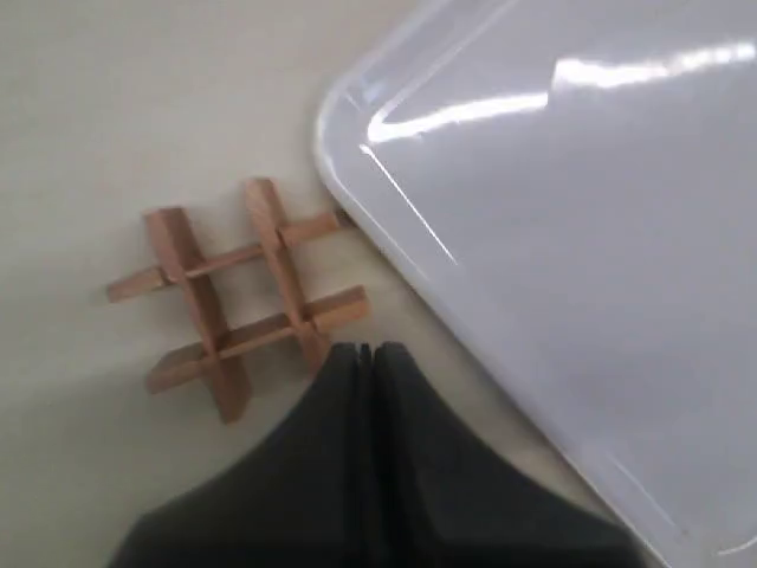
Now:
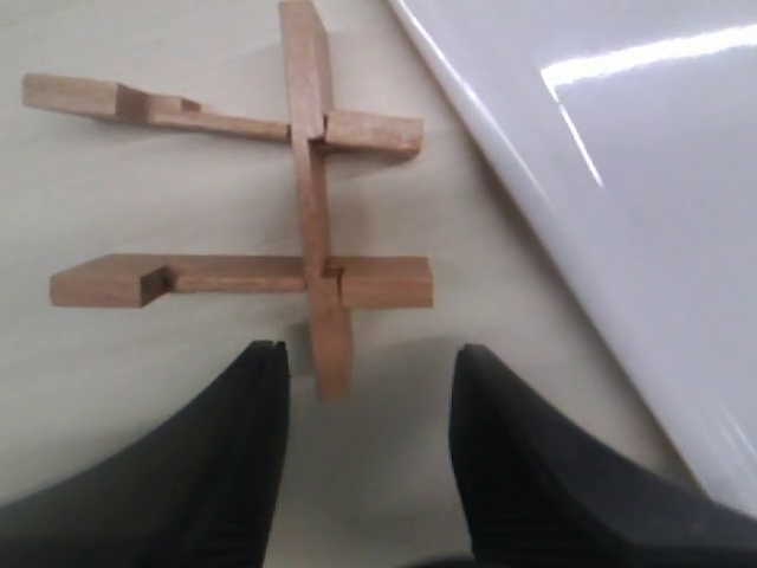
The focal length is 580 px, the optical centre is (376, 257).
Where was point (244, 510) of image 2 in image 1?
on the gripper
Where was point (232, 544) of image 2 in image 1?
on the gripper
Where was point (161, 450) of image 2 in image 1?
on the gripper
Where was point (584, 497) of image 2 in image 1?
on the gripper
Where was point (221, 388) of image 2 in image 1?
on the gripper
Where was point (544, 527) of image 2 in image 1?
on the gripper
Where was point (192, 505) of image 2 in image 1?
on the gripper
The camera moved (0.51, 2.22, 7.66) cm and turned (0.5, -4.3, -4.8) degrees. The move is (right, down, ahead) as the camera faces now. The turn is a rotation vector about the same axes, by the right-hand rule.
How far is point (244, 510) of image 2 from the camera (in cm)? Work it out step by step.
Match in image 1: it moves with the camera, so can't triangulate
Depth: about 8.6 cm
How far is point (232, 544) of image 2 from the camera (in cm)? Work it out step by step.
Match in image 1: it moves with the camera, so can't triangulate
Depth: about 7.9 cm
